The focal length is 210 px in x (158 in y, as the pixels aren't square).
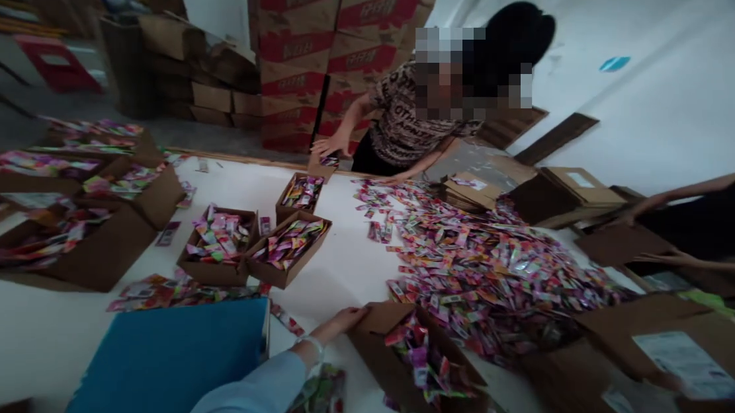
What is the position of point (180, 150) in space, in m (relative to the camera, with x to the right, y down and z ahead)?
(-0.862, -0.346, 0.861)

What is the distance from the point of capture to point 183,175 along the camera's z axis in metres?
0.797

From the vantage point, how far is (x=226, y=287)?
21.37 inches

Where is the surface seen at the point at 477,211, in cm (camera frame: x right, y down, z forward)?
(54.7, 3.1, 111.3)

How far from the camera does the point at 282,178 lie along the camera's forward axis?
1.021m

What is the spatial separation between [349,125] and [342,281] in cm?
80.8

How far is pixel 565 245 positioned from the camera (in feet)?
4.387

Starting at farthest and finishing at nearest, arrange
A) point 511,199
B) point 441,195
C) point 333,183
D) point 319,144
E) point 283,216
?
point 511,199, point 441,195, point 333,183, point 319,144, point 283,216

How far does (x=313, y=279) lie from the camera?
674 millimetres

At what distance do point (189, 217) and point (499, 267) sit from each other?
1.109 metres

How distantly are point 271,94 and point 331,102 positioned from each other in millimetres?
496

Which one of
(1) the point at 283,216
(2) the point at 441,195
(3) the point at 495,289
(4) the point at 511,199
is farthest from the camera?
(4) the point at 511,199

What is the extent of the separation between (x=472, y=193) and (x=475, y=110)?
0.545m

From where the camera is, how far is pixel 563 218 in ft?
3.922

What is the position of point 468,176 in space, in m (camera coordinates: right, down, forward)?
(0.608, -0.240, 1.340)

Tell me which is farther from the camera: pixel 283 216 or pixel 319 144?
pixel 319 144

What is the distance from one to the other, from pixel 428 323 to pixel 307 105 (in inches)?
82.66

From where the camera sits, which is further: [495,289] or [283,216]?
[495,289]

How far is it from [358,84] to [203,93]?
1503 millimetres

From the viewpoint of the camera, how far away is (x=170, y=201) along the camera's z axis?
0.621 meters

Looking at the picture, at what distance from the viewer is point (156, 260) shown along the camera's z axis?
1.789 ft

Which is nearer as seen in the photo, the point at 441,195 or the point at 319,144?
the point at 319,144

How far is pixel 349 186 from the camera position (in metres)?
1.077
